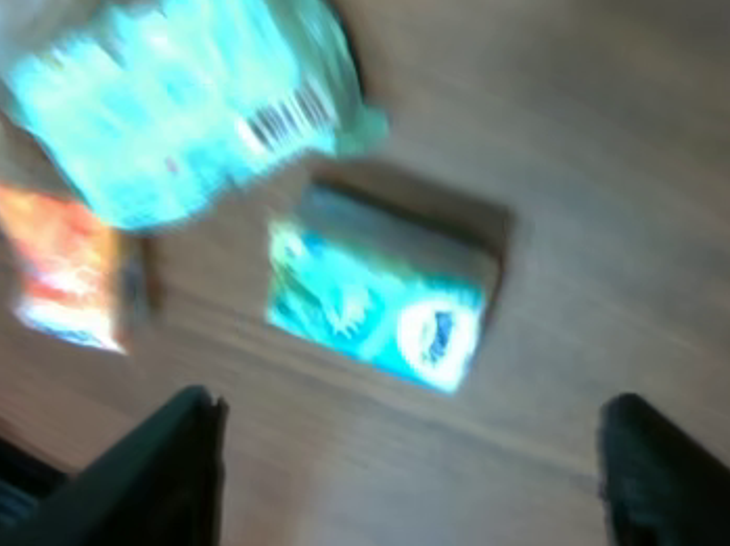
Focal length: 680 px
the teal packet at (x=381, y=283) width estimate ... 5 cm
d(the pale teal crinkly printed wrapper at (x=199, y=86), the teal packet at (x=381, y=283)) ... 8 cm
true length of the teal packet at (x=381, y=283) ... 7 cm
